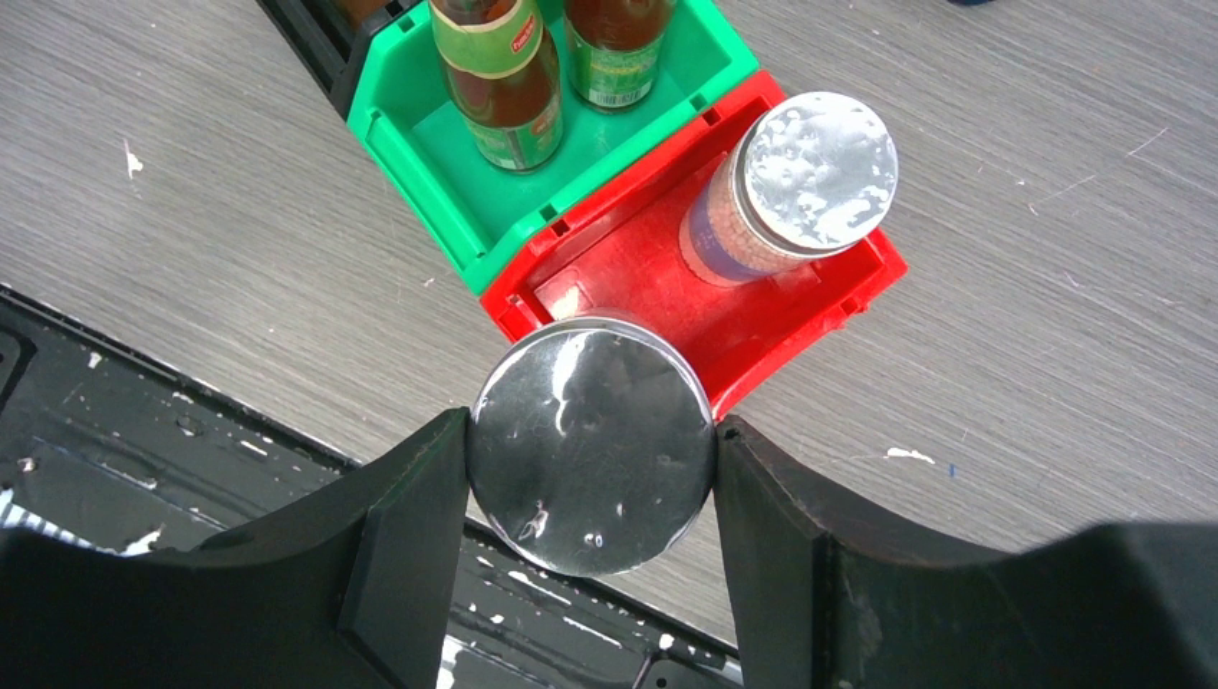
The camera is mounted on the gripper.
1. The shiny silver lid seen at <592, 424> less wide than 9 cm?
yes
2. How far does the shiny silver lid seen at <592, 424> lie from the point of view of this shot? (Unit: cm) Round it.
13
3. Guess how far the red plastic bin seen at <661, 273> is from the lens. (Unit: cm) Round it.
37
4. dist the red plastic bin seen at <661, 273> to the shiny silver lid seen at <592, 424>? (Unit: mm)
245
